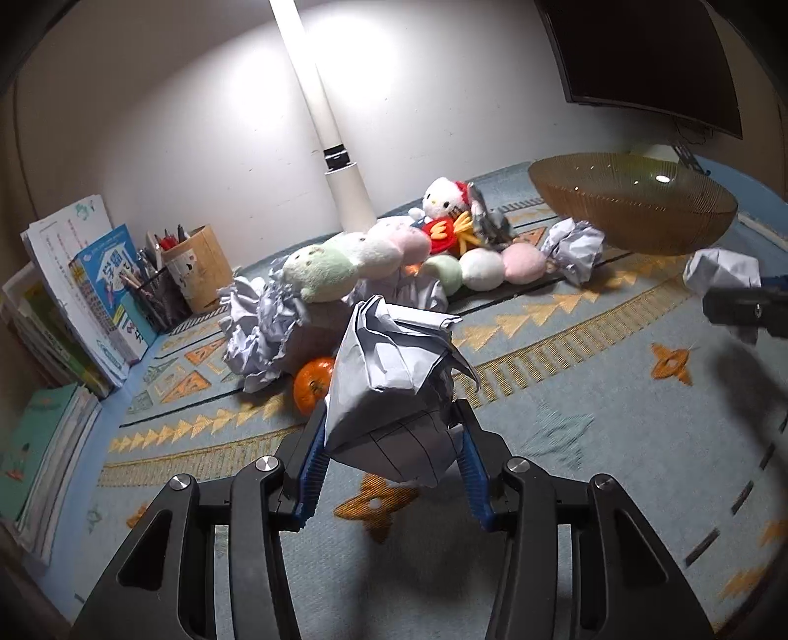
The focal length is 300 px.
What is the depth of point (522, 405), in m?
0.156
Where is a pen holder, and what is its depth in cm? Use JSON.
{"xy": [198, 265], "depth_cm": 37.4}
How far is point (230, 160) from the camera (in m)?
0.378
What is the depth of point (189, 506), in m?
0.055
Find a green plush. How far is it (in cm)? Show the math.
Location: (324, 276)
Edges: (300, 293), (341, 252)
Apparent size = √((341 − 300)² + (293 − 252)²) = 58 px
Real size ≈ 3.6 cm
Distance from the camera = focal length × real size / apparent size = 300 × 3.6 / 58 = 18.6 cm
